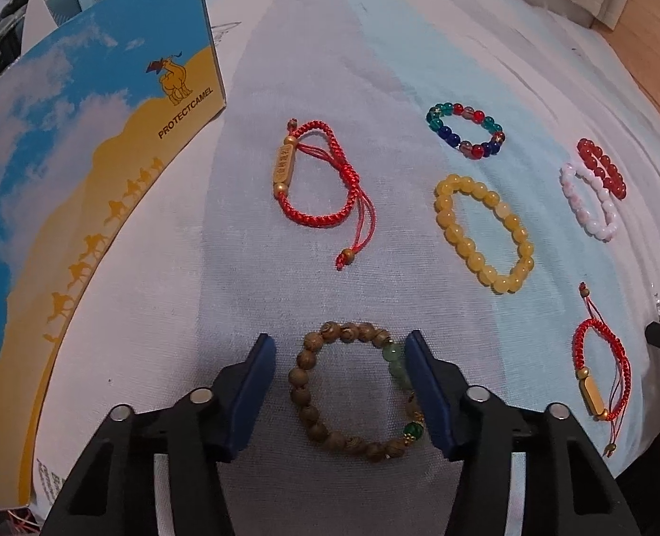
Input: How far is the surface at (x=480, y=305) from where the picture was taken?
[A] 11 in
[B] 5 in
Output: B
Input: how far away is the surface at (x=339, y=474) from the camera in this shot
[A] 7 in
[B] 4 in
Output: B
Input: Need to know the nearer one: the surface at (x=358, y=159) or the surface at (x=519, y=364).
[A] the surface at (x=358, y=159)
[B] the surface at (x=519, y=364)
Output: B
Input: At what distance from the camera does the surface at (x=281, y=331) appear?
[A] 10 in
[B] 5 in
[C] 23 in
[D] 50 in
Output: B
Input: The surface at (x=337, y=484) or the surface at (x=464, y=258): which one is farther away from the camera?
[A] the surface at (x=337, y=484)
[B] the surface at (x=464, y=258)
Output: B
